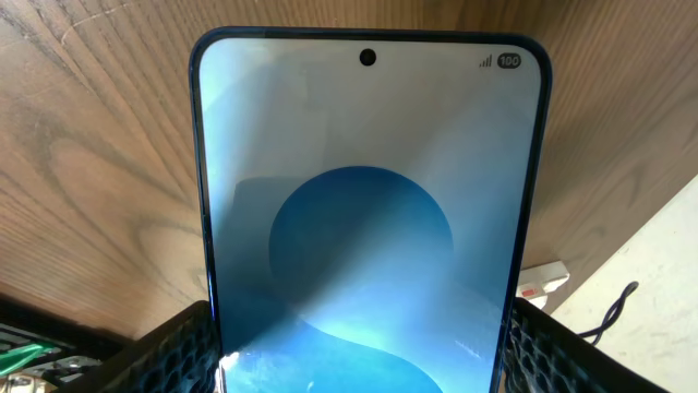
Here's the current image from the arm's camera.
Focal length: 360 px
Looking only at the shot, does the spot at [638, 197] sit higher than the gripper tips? Yes.
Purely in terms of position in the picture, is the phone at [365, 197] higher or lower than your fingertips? In the picture, the phone at [365, 197] appears higher than the fingertips.
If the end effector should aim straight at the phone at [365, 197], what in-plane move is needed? About 0.4 cm to the right and 3.8 cm up.
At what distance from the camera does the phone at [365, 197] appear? Roughly 7.9 cm from the viewpoint.
